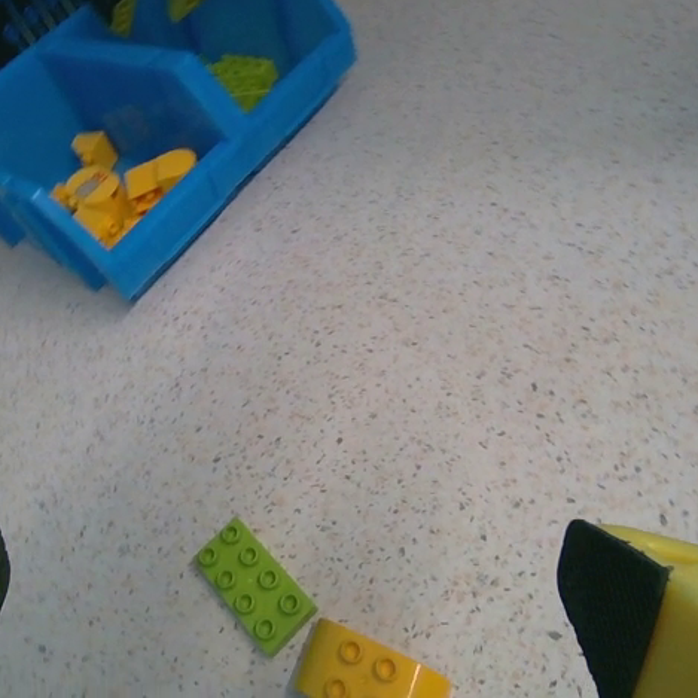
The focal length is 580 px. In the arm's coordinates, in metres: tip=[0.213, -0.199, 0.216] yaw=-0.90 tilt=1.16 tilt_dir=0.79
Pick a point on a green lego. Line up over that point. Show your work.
Green lego: pixel (249, 579)
Going straight down, the gripper lands: below the image
Offset right in the image ≈ -0.073 m
Offset up in the image ≈ 0.055 m
Image right, in the arm's axes = (cos(yaw), sin(yaw)) = (cos(-0.90), sin(-0.90)) = (0.622, -0.783)
Image up, in the arm's axes = (-sin(yaw), cos(yaw)) = (0.783, 0.622)
Move = offset right · image right + offset up · image up = -0.073 · (0.622, -0.783) + 0.055 · (0.783, 0.622) = (-0.002, 0.091) m
New position = tip + move = (0.213, -0.199) + (-0.002, 0.091) = (0.211, -0.108) m
Length of the move = √((-0.002)² + 0.091²) = 0.091 m
Lined up to begin with (within 0.02 m)? 0.091 ≥ 0.02, so no
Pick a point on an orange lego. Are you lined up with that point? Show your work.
Orange lego: pixel (344, 664)
Going straight down, the gripper lands: below the image
Offset right in the image ≈ -0.025 m
Offset up in the image ≈ 0.013 m
Image right, in the arm's axes = (cos(yaw), sin(yaw)) = (cos(-0.90), sin(-0.90)) = (0.622, -0.783)
Image up, in the arm's axes = (-sin(yaw), cos(yaw)) = (0.783, 0.622)
Move = offset right · image right + offset up · image up = -0.025 · (0.622, -0.783) + 0.013 · (0.783, 0.622) = (-0.005, 0.028) m
New position = tip + move = (0.213, -0.199) + (-0.005, 0.028) = (0.208, -0.171) m
Length of the move = √((-0.005)² + 0.028²) = 0.028 m
Lined up (within 0.02 m)? 0.028 ≥ 0.02, so no
